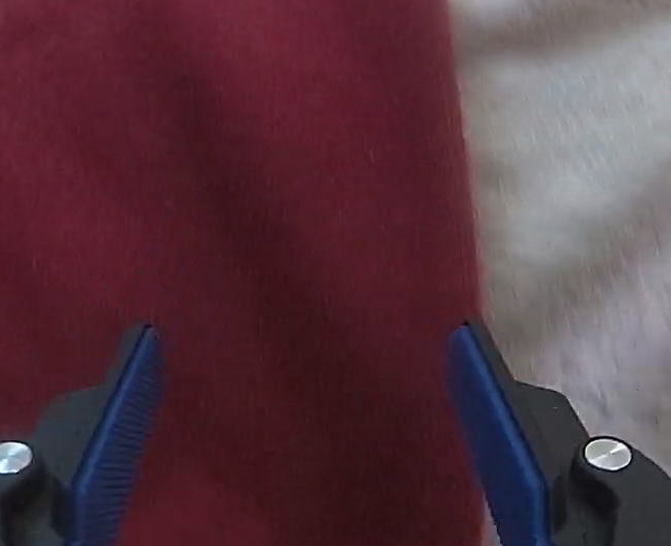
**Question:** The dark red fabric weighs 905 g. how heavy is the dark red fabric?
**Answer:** 905 g

**Question:** nearer the camera? point <55, 511> or point <290, 269>
Use a full sentence.
**Answer:** Between point <55, 511> and point <290, 269>, the one that comes first in depth is point <55, 511>.

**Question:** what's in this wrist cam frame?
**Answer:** An open gripper with blue-padded fingers is over a dark red piece of fabric, with a pale, soft-looking surface along the right side.

**Question:** Along the optical axis, what's the offset from point <619, 429> to the point at <141, 126>? A rough figure will do. Use a full sentence.
**Answer:** Taking point <619, 429> as the reference, the point at <141, 126> is farther away by 7 centimetres.

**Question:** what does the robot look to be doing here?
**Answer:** Probably handling or picking up cloth.

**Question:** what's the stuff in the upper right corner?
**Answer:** It's a pale, whitish, soft-looking fabric surface.

**Question:** How much greater is the camera distance to point <578, 131> than to point <594, 536>? A rough figure will do. Use a full sentence.
**Answer:** The depth of point <578, 131> exceeds that of point <594, 536> by 8 centimetres.

